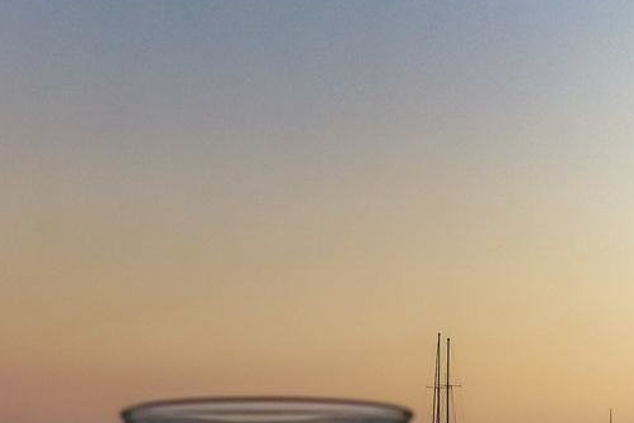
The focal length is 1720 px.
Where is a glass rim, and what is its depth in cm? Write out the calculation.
Location: (260, 404)
Edge pixels: (119, 413), (407, 407)
Span in pixels = sqrt((407 - 119)^2 + (413 - 407)^2) = 288 px
Actual span: about 6.2 cm
Depth = focal length * actual span / span in pixels = 1720 * 6.2 / 288 = 37.0 cm
